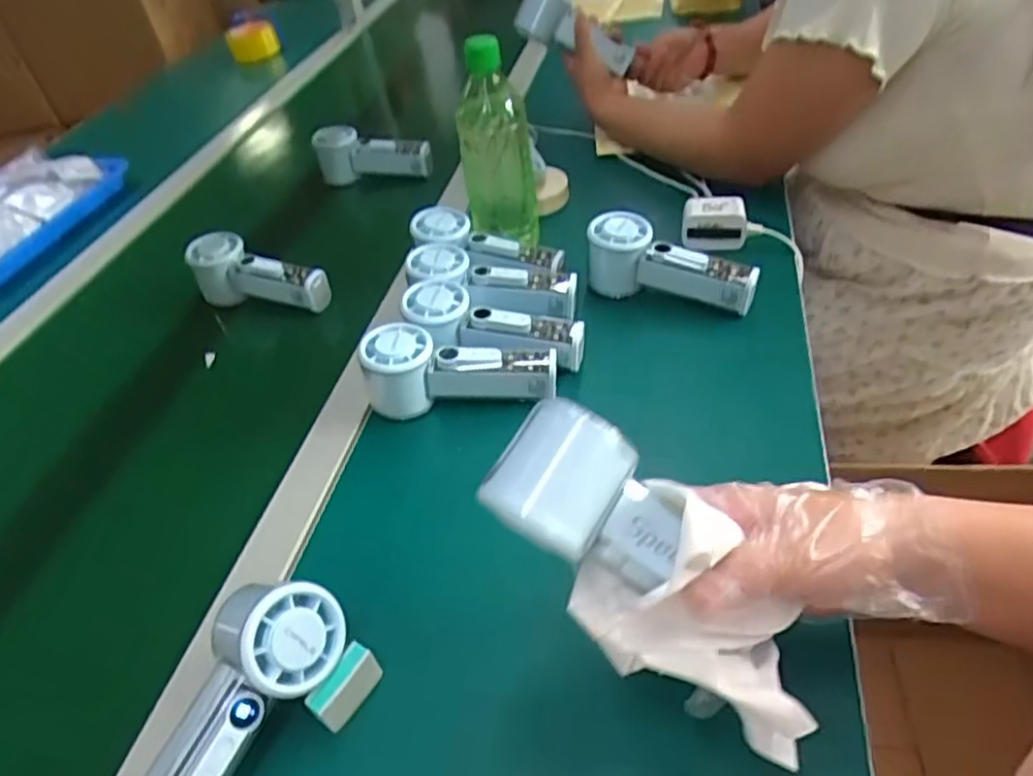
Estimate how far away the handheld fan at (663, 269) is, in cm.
63.2
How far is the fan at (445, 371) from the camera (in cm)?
56.2
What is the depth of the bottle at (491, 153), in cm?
66.6
